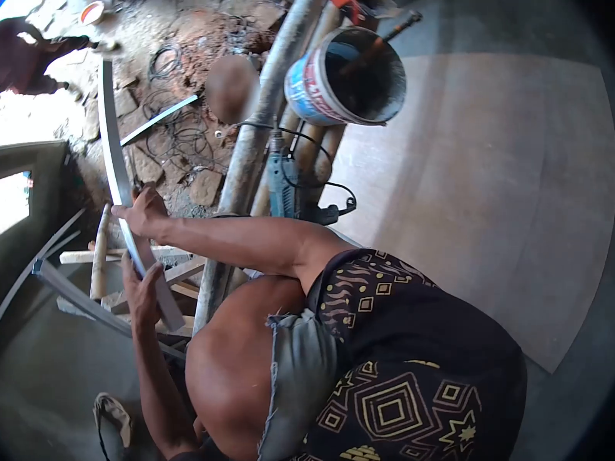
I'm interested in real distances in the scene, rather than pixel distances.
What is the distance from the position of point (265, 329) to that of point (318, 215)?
1.287ft

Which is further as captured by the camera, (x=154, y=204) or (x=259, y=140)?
(x=259, y=140)

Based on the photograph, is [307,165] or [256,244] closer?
[256,244]

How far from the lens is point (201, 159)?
1.70 metres

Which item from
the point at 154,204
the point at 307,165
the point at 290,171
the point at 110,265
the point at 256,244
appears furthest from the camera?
the point at 110,265

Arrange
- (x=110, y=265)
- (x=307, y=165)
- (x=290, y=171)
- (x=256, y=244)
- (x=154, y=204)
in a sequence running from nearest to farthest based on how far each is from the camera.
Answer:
1. (x=256, y=244)
2. (x=154, y=204)
3. (x=290, y=171)
4. (x=307, y=165)
5. (x=110, y=265)

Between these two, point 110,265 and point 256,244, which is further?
point 110,265

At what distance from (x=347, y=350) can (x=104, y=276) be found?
93.4cm

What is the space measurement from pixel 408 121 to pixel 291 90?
3.023 ft

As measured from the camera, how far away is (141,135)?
1380 millimetres

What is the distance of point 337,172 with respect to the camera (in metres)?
1.44

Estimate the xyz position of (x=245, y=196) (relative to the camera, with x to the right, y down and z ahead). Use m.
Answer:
(-0.135, -0.076, 0.503)

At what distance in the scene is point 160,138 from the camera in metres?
1.47

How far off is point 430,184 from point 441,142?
0.22 meters

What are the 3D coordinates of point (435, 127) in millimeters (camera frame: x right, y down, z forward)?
(637, -495, 951)

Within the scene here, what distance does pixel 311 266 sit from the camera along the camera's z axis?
0.28 metres

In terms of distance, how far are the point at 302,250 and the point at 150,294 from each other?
0.29 m

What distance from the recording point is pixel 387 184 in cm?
115.3

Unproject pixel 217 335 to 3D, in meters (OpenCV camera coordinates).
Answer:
(-0.070, 0.085, 0.164)

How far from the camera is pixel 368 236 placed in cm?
123.2

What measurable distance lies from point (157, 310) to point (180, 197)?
1658mm

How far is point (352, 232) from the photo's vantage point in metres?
1.30

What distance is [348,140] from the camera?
1353 mm
